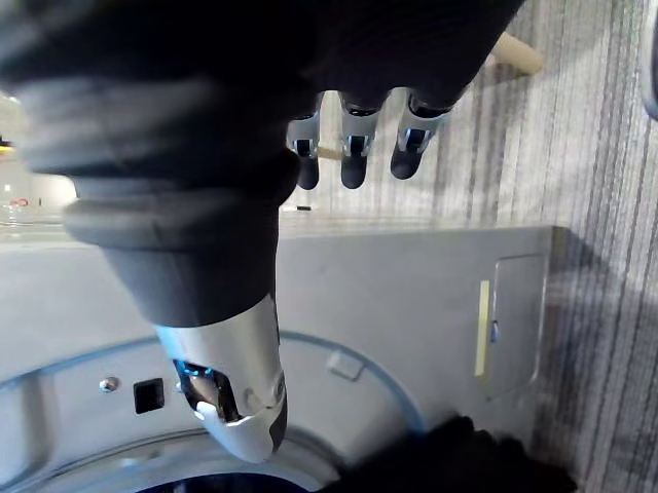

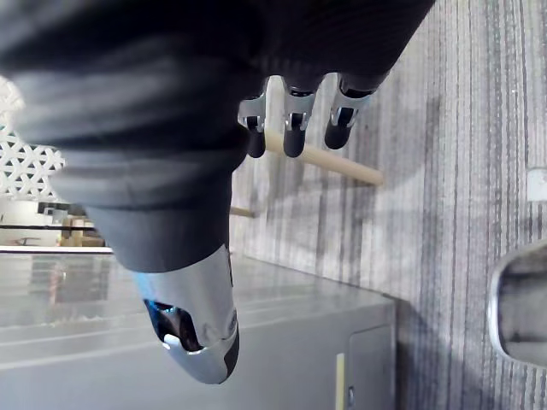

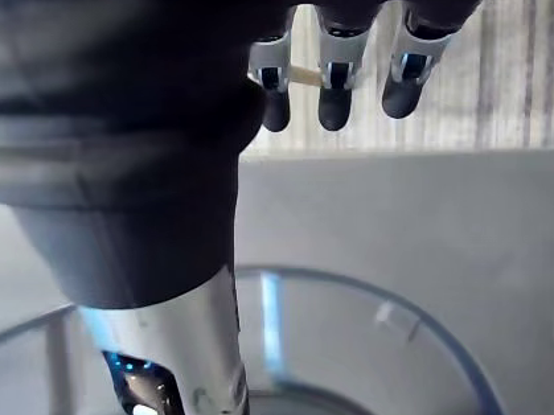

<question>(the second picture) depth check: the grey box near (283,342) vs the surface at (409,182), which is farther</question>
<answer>surface at (409,182)</answer>
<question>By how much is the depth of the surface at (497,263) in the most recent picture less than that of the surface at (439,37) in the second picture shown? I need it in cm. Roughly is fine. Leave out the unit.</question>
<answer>13</answer>
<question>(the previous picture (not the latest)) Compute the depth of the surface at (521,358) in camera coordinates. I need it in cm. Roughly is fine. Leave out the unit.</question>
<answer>28</answer>
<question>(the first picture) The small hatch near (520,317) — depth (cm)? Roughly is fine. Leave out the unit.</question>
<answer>33</answer>
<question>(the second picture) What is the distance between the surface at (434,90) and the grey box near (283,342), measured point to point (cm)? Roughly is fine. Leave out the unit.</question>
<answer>41</answer>
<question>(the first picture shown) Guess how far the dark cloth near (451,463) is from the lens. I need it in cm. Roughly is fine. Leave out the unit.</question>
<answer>26</answer>
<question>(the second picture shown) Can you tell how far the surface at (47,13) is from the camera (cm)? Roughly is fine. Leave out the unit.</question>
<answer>3</answer>
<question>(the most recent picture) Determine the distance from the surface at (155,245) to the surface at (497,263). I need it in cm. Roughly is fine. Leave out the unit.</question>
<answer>26</answer>
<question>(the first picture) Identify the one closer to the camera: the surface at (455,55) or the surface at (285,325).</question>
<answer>surface at (455,55)</answer>
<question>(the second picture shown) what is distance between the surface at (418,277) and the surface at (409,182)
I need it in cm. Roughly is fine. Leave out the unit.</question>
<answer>14</answer>
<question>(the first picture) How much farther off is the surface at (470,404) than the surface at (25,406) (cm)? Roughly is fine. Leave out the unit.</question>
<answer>17</answer>
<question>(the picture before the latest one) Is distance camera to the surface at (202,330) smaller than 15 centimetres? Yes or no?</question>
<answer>yes</answer>
